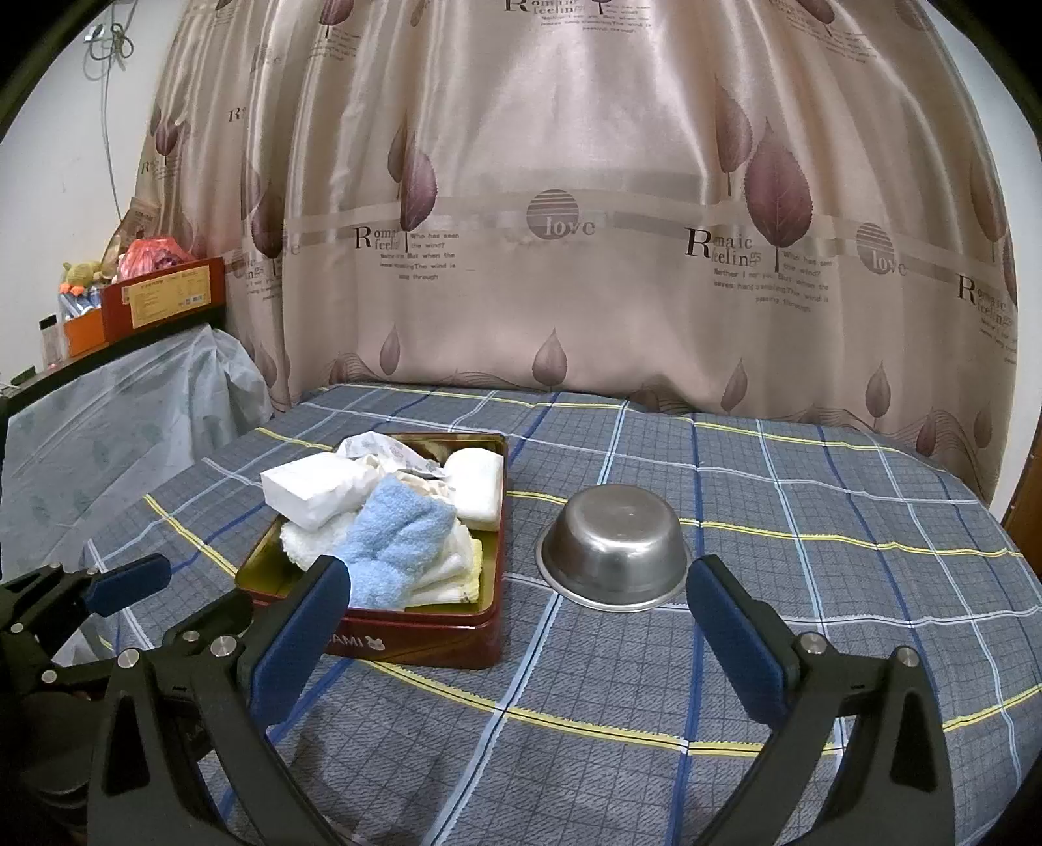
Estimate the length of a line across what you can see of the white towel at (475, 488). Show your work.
Physical size ≈ 4.2 cm
Edge pixels: (451, 487), (501, 490)
Size in pixels = √((501 − 451)² + (490 − 487)²) = 50 px
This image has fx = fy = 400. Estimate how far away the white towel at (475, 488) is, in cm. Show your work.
Depth = focal length × physical size ÷ size in pixels = 400 × 4.2 ÷ 50 = 33.6 cm
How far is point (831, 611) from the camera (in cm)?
21.9
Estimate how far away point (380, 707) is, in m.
0.18
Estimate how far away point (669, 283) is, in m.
0.49
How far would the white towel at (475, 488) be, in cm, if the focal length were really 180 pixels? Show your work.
Depth = focal length × physical size ÷ size in pixels = 180 × 4.2 ÷ 50 = 15.1 cm
